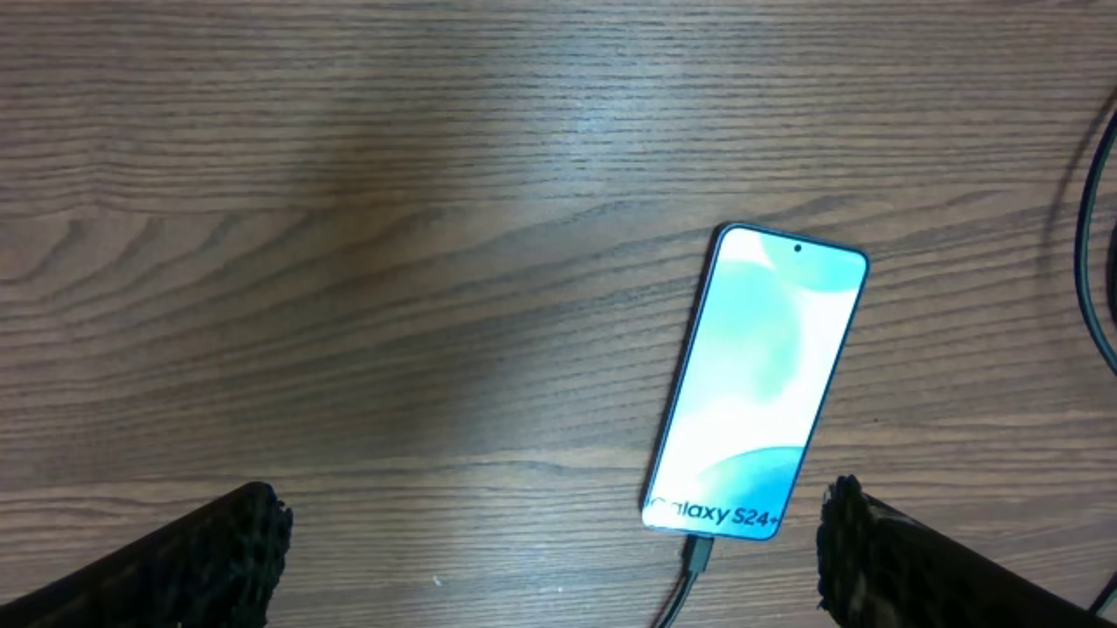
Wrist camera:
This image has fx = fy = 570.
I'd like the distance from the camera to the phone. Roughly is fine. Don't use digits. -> two hundred sixty-one millimetres
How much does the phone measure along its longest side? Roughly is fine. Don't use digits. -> one hundred fifty-eight millimetres
